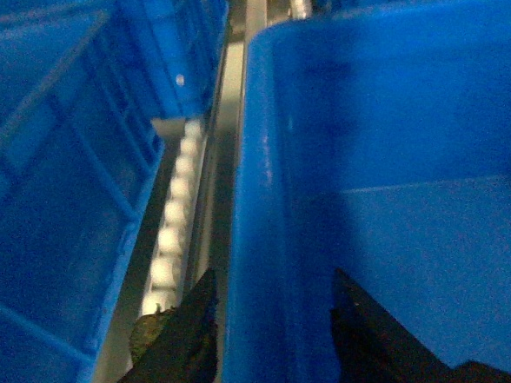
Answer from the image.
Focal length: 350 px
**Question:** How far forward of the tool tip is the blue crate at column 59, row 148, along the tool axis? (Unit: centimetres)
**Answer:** Roughly 17.2 cm

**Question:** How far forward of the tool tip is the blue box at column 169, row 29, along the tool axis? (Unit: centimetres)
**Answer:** Roughly 36.5 cm

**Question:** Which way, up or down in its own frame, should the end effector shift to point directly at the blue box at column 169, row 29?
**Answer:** Up

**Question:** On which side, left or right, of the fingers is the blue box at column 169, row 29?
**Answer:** Left

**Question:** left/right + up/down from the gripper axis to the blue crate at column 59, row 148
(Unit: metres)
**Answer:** Left 0.144 m; down 0.027 m

